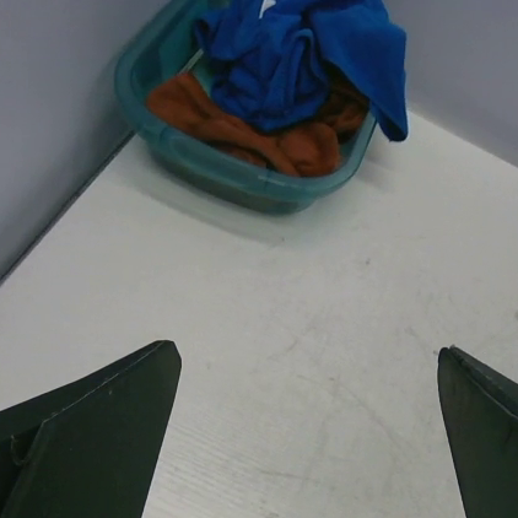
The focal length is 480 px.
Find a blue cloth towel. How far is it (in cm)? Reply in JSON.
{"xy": [271, 49], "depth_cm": 48.4}
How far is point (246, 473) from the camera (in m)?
0.39
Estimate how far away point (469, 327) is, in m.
0.53
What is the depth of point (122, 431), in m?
0.11
